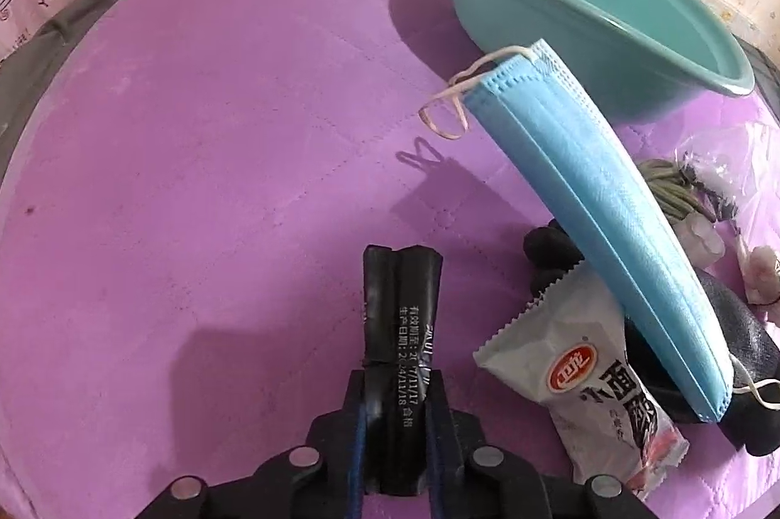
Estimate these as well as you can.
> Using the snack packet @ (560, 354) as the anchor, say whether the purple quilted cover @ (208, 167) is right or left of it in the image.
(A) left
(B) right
A
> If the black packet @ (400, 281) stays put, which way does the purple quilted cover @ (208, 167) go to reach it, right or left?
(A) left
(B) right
B
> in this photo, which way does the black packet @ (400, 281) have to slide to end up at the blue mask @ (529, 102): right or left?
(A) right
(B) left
A
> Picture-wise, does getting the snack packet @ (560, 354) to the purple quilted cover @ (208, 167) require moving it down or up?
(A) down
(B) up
B
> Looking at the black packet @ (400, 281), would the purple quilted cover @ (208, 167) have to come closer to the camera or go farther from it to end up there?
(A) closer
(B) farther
A
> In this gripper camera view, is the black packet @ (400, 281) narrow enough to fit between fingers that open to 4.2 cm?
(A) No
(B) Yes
B
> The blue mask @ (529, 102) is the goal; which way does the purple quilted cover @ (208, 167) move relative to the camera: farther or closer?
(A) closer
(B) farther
A
